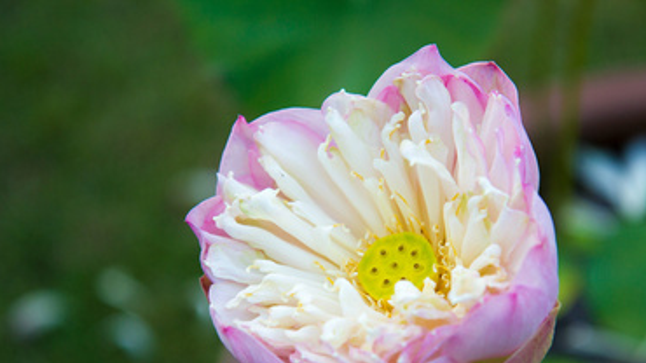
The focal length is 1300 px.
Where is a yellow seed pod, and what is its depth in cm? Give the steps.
Pixel: (397, 264)
Edge pixels: (358, 280), (432, 248)
Apparent size = sqrt((432 - 358)**2 + (280 - 248)**2) = 81 px
Actual size ~ 2.9 cm
Depth = focal length * actual size / apparent size = 1300 * 2.9 / 81 = 46.5 cm
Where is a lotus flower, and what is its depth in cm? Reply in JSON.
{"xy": [383, 252], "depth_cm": 47.4}
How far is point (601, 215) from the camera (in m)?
0.954
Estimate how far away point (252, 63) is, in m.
0.647
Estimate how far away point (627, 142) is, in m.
0.947
